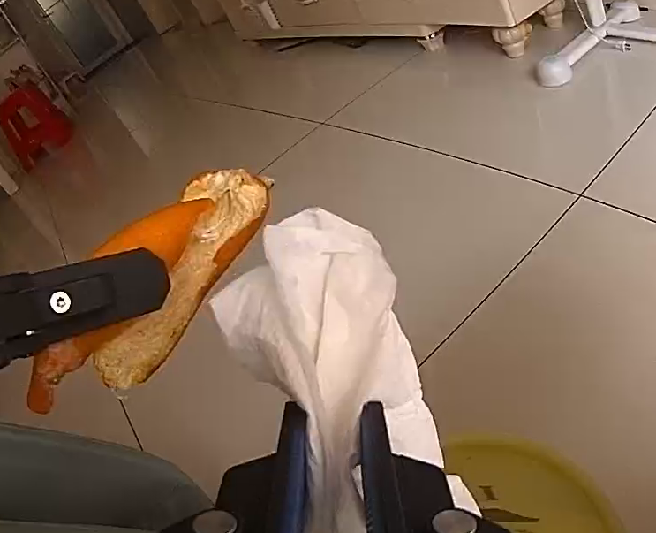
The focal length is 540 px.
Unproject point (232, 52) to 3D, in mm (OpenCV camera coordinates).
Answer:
(-471, -1057, 2516)

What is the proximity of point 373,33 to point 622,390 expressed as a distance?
1.362 m

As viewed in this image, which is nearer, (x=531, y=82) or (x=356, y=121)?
(x=531, y=82)

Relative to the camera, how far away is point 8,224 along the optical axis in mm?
2343

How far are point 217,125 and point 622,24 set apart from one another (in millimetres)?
1310

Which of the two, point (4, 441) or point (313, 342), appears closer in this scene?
point (313, 342)

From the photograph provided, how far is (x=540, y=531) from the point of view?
15.63 inches

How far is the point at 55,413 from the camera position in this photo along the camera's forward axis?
1025 millimetres

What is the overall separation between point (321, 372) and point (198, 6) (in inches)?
156.67

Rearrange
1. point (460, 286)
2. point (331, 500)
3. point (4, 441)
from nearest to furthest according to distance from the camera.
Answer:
1. point (331, 500)
2. point (4, 441)
3. point (460, 286)

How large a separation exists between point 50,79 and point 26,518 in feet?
15.982

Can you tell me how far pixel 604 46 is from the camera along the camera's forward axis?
1101mm

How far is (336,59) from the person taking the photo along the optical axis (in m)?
1.742

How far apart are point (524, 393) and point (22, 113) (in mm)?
3360

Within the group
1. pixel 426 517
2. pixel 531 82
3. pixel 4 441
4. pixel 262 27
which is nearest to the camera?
pixel 426 517

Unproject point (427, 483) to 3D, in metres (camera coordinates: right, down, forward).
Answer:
(0.018, 0.039, 0.092)

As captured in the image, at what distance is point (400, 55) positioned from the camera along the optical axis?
153.3 centimetres

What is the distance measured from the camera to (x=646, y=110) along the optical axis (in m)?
0.880

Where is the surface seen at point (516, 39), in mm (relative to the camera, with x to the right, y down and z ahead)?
(460, -561, 1196)

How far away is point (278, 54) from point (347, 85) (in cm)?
73.3

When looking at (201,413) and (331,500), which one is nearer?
(331,500)

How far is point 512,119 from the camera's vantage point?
1045 millimetres

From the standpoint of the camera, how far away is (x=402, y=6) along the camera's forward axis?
1392 millimetres
